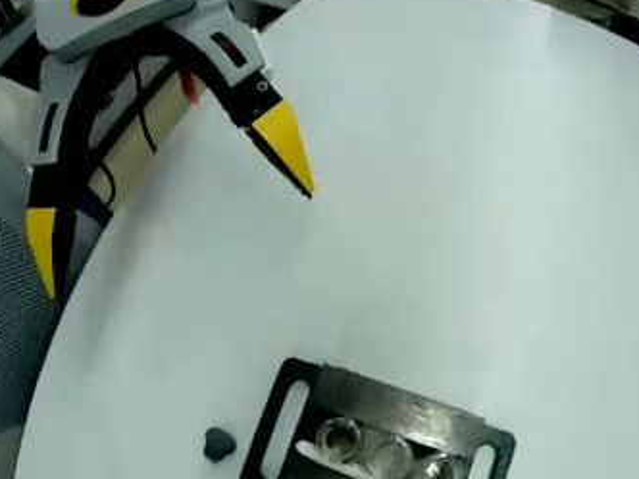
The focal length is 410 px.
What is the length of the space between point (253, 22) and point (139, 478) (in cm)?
101.2

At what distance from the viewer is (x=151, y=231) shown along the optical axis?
281mm

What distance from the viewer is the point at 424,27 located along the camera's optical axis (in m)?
0.373

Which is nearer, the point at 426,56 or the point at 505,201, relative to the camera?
the point at 505,201

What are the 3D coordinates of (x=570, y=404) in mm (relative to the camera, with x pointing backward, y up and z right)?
(-186, -90, 142)

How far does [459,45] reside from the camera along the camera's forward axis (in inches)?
13.91

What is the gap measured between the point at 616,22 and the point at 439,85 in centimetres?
171.0

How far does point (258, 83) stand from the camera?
0.188 m

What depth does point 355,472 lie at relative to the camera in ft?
0.476

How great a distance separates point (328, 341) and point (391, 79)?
228 mm

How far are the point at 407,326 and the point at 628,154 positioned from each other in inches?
9.90

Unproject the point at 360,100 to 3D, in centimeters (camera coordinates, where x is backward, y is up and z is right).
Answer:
(-31.8, 11.3, 2.8)

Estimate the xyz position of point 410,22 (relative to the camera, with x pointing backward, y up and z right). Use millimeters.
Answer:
(-380, 234, 79)

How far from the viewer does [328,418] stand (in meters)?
0.165

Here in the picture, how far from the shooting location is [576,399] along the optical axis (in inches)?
7.35

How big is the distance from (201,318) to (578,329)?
23.2cm

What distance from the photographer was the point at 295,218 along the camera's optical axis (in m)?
0.267

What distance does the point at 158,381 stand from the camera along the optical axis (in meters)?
0.226

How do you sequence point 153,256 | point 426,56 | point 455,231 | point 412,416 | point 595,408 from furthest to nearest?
point 426,56 → point 153,256 → point 455,231 → point 595,408 → point 412,416

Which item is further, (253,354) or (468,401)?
(253,354)

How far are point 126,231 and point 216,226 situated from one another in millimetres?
77

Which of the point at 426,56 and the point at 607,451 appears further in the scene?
the point at 426,56

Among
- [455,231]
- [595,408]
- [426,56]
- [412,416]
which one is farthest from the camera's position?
[426,56]
